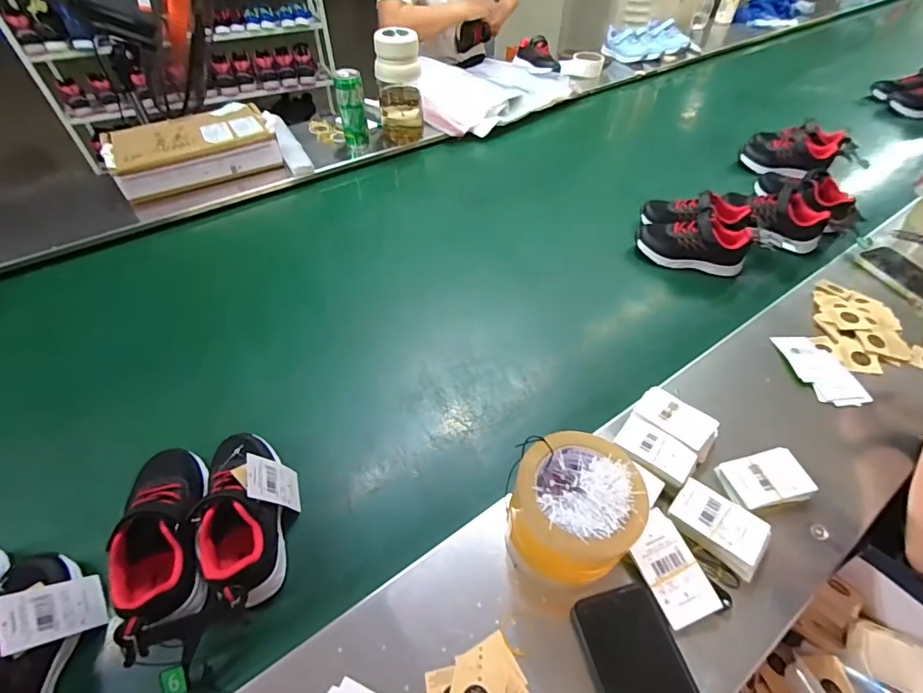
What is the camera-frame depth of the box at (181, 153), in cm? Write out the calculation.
Edges: (109, 171), (273, 130)
True size parallel to the image plane ≈ 32.8 cm
Size in the image = √((273 − 109)² + (171 − 130)²) = 169 px
Focal length ≈ 440 px
Depth = focal length × true size ÷ size in the image = 440 × 32.8 ÷ 169 = 85.4 cm
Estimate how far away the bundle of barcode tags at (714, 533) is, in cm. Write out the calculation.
Edges: (674, 497), (763, 557)
True size parallel to the image plane ≈ 10.6 cm
Size in the image = √((763 − 674)² + (557 − 497)²) = 107 px
Depth = focal length × true size ÷ size in the image = 440 × 10.6 ÷ 107 = 43.6 cm
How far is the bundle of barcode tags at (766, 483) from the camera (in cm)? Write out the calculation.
Edges: (726, 492), (805, 470)
True size parallel to the image plane ≈ 8.8 cm
Size in the image = √((805 − 726)² + (492 − 470)²) = 82 px
Depth = focal length × true size ÷ size in the image = 440 × 8.8 ÷ 82 = 47.2 cm
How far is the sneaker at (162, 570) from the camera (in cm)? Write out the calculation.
Edges: (144, 463), (144, 656)
True size parallel to the image plane ≈ 18.8 cm
Size in the image = 656 − 463 = 193 px
Depth = focal length × true size ÷ size in the image = 440 × 18.8 ÷ 193 = 42.9 cm
